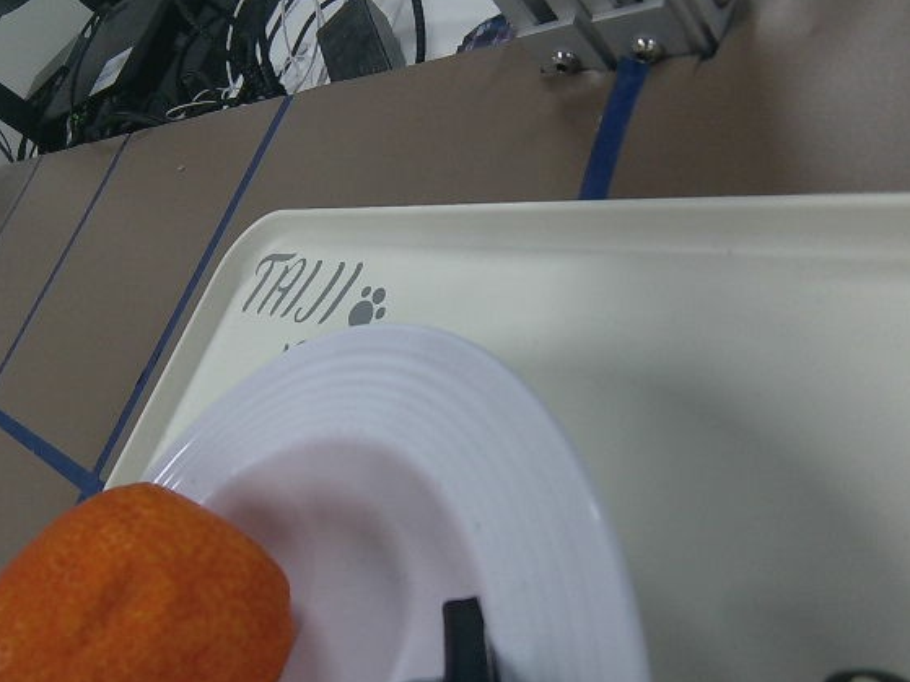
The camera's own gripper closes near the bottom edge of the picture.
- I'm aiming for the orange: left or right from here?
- left
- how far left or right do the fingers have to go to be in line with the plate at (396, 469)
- left: 2.0 centimetres
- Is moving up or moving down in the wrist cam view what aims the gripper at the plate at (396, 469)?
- up
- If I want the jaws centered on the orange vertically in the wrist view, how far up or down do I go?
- up: 0.8 centimetres
